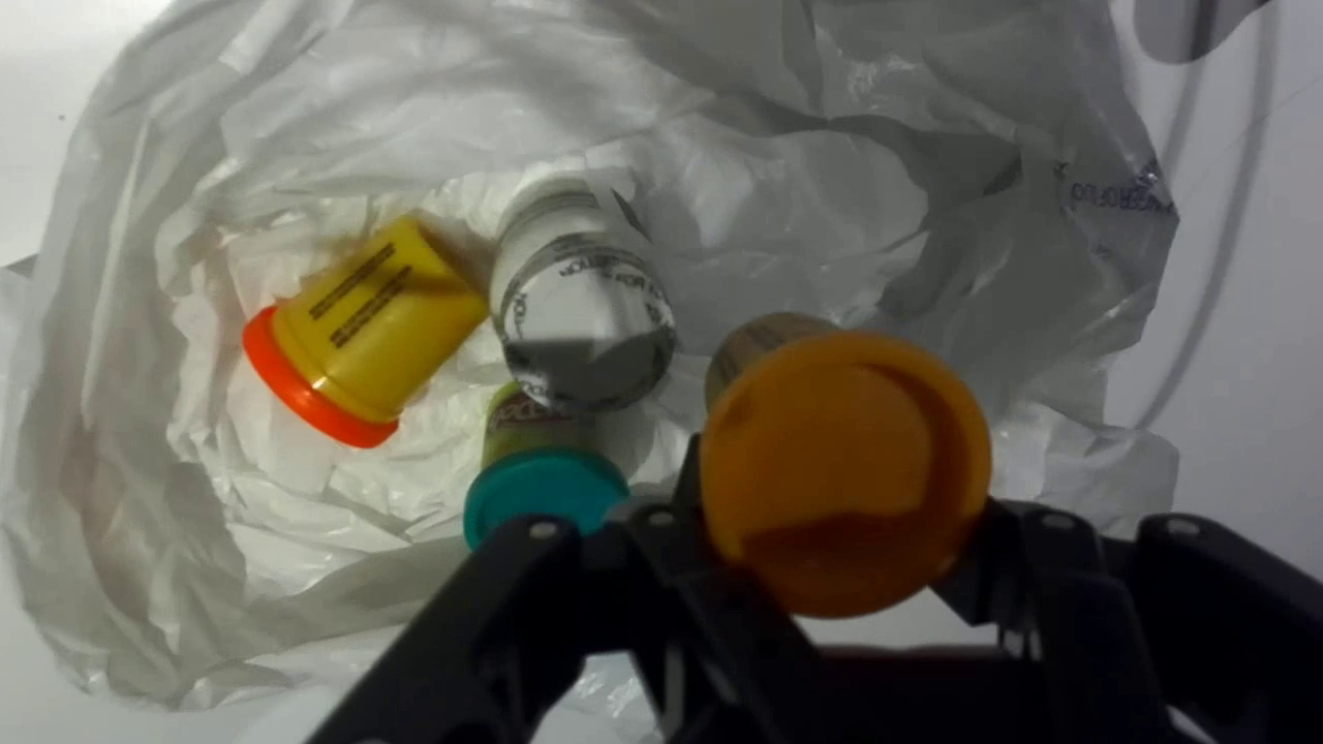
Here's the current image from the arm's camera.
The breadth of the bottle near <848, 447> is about 0.05 m.
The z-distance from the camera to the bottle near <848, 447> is 0.13 m.
